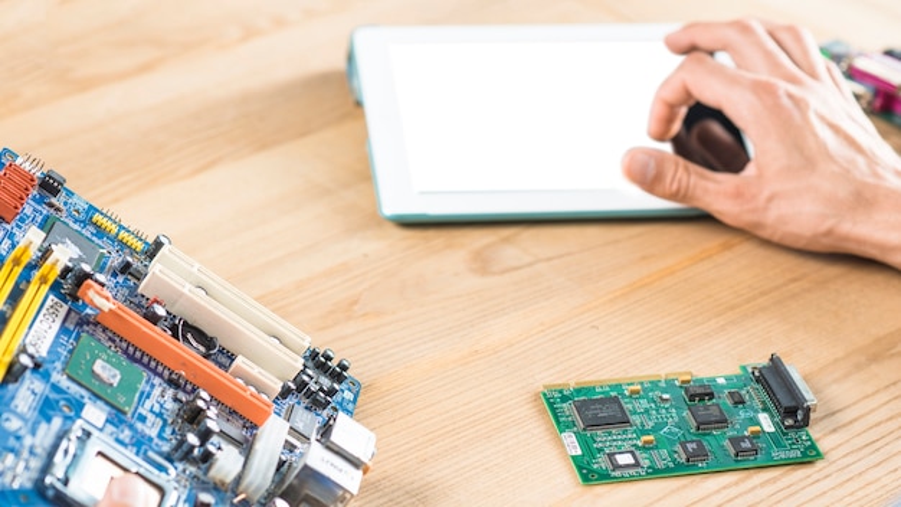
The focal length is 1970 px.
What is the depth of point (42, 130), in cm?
98.8
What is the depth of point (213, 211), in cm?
96.4
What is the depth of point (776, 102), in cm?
100.4
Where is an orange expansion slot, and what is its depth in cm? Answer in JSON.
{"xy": [176, 355], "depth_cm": 79.4}
